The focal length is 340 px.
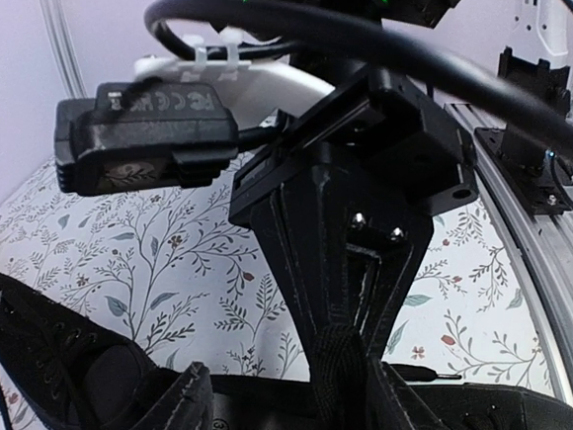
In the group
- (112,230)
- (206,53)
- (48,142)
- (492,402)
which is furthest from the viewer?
(48,142)

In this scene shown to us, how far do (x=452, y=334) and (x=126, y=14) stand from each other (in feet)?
2.223

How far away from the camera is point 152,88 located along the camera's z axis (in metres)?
0.084

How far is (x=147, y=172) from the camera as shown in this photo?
9.1 cm

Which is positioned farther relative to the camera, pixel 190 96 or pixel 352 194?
pixel 352 194

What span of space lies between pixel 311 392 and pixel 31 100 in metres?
0.666

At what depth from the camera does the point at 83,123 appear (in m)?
0.072

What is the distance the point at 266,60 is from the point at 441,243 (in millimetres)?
248

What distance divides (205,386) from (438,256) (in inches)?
9.67

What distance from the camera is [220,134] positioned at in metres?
0.092

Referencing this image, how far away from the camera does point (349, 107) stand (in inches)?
4.16

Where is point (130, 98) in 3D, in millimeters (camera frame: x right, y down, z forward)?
(-42, -31, 80)

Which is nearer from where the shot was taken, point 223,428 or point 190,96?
point 190,96

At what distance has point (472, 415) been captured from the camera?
13.4cm

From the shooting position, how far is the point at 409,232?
4.97 inches

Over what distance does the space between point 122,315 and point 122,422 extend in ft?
0.407

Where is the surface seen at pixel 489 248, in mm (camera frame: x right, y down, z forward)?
(189, 32, 274)

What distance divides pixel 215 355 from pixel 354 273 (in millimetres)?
140

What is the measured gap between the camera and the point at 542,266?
250 millimetres

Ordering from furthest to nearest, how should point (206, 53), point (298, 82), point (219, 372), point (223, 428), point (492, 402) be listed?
point (219, 372), point (223, 428), point (492, 402), point (298, 82), point (206, 53)

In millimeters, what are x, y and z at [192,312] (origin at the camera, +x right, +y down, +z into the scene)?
(-76, 79, 256)

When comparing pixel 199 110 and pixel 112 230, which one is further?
pixel 112 230

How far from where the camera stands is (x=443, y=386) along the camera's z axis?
0.535ft
